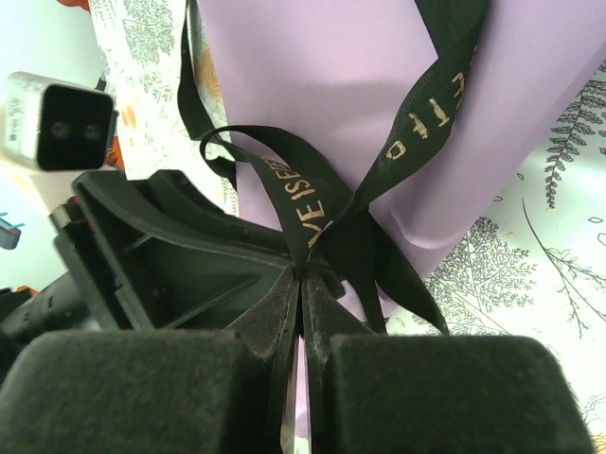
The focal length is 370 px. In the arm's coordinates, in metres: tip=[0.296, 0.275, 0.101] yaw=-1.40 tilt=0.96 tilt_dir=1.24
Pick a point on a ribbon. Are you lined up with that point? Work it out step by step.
Ribbon: pixel (294, 202)
Going straight down, the gripper lands at: (339, 256)
Offset right in the image ≈ -0.020 m
Offset up in the image ≈ 0.021 m
Image right, in the arm's axes = (cos(yaw), sin(yaw)) = (cos(-1.40), sin(-1.40)) = (0.170, -0.985)
Image up, in the arm's axes = (-sin(yaw), cos(yaw)) = (0.985, 0.170)
Move = offset right * image right + offset up * image up = -0.020 * (0.170, -0.985) + 0.021 * (0.985, 0.170) = (0.017, 0.023) m
Goal = tip + move = (0.296, 0.275) + (0.017, 0.023) = (0.313, 0.298) m
Length of the move = sqrt(0.017^2 + 0.023^2) = 0.029 m
Lined up (within 0.02 m)? 0.029 >= 0.02, so no
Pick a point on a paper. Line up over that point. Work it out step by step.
Paper: pixel (312, 77)
Going straight down, the gripper lands at: (339, 256)
Offset right in the image ≈ -0.087 m
Offset up in the image ≈ 0.065 m
Image right, in the arm's axes = (cos(yaw), sin(yaw)) = (cos(-1.40), sin(-1.40)) = (0.170, -0.985)
Image up, in the arm's axes = (-sin(yaw), cos(yaw)) = (0.985, 0.170)
Move = offset right * image right + offset up * image up = -0.087 * (0.170, -0.985) + 0.065 * (0.985, 0.170) = (0.049, 0.097) m
Goal = tip + move = (0.296, 0.275) + (0.049, 0.097) = (0.345, 0.372) m
Length of the move = sqrt(0.049^2 + 0.097^2) = 0.109 m
Lined up before moving (within 0.02 m)? 0.109 >= 0.02, so no
